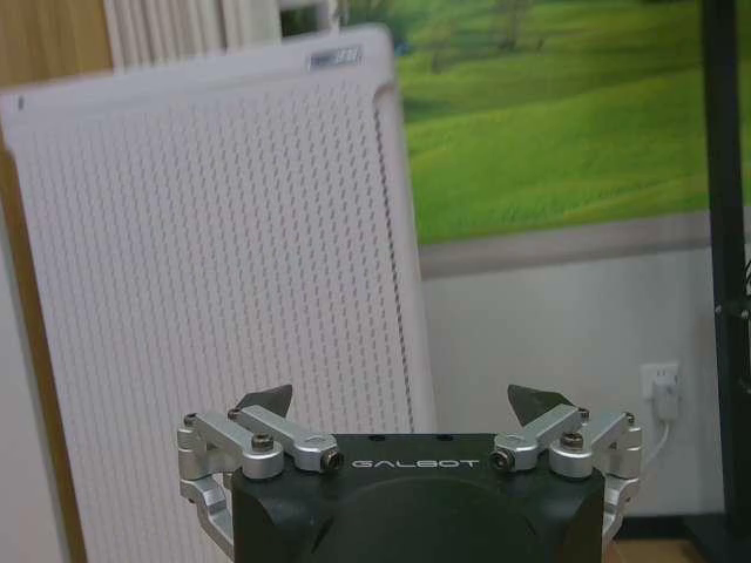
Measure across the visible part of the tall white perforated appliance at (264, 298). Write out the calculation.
Physical size ≈ 54.6 cm
Endpoints: (49, 337), (417, 271)
Apparent size = √((417 − 49)² + (337 − 271)²) = 374 px
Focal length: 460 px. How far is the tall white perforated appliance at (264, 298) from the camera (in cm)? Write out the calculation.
Depth = focal length × physical size ÷ apparent size = 460 × 54.6 ÷ 374 = 67.2 cm
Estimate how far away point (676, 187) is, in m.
1.024
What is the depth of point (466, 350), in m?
1.131
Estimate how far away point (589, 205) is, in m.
1.052
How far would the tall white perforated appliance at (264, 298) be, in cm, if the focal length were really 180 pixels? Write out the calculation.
Depth = focal length × physical size ÷ apparent size = 180 × 54.6 ÷ 374 = 26.3 cm
